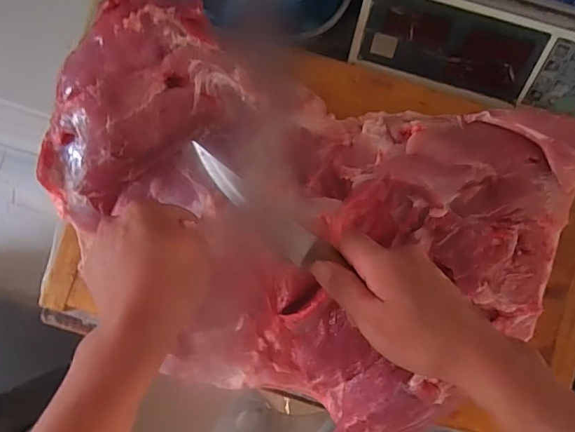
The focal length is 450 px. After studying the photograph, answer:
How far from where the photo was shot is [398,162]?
42.5 centimetres

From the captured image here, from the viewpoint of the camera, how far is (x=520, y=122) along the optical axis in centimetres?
43.6

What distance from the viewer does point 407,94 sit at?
0.495 m

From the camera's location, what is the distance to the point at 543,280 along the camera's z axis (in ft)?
1.494

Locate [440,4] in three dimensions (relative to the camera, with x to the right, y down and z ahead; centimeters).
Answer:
(15.8, -21.6, 45.6)

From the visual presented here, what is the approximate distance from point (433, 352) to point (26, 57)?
70.3 centimetres

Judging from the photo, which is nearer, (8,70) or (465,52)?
(465,52)

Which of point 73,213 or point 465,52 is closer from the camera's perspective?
point 73,213

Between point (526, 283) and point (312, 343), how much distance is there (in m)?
0.222

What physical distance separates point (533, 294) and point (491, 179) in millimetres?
131

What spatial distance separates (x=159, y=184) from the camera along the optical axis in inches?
16.76

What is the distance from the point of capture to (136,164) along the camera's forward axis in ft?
1.378

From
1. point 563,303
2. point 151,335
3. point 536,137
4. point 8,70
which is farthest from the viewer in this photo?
point 8,70

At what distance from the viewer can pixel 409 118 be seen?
0.448 meters

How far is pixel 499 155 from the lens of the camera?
0.435 metres

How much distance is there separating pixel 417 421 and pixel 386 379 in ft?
0.180

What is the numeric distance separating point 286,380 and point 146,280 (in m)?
0.205

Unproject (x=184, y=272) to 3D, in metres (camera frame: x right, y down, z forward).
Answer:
(-0.072, 0.040, 0.323)

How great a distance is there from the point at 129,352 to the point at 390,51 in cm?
40.9

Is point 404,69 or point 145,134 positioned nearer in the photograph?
point 145,134

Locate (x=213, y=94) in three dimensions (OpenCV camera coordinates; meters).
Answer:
(-0.064, -0.108, 0.408)

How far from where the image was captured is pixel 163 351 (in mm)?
299

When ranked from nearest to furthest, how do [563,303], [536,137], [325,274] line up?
[325,274] → [536,137] → [563,303]
